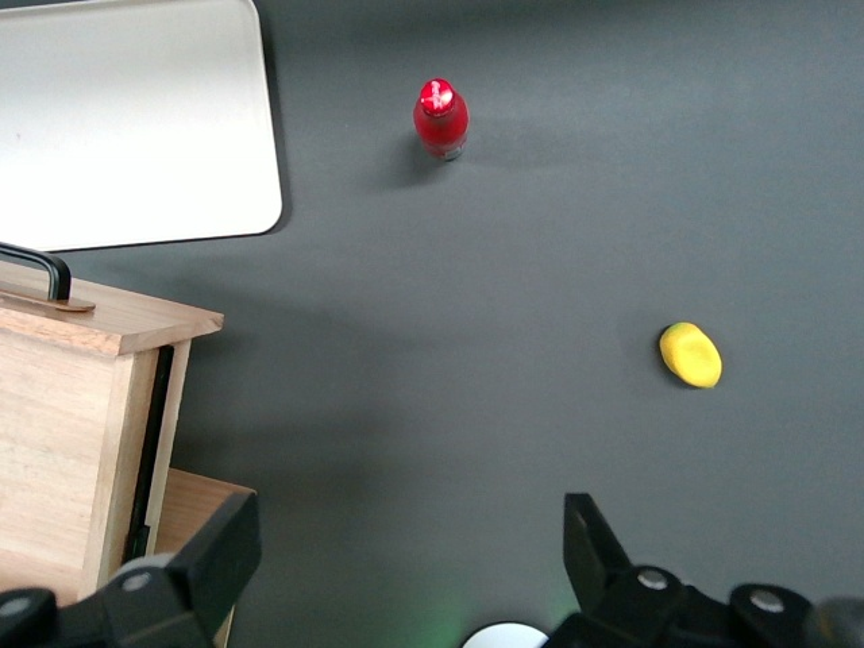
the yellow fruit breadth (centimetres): 5.6
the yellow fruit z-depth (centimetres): 59.3
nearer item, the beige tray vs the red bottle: red bottle
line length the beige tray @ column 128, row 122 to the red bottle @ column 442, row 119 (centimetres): 41.4
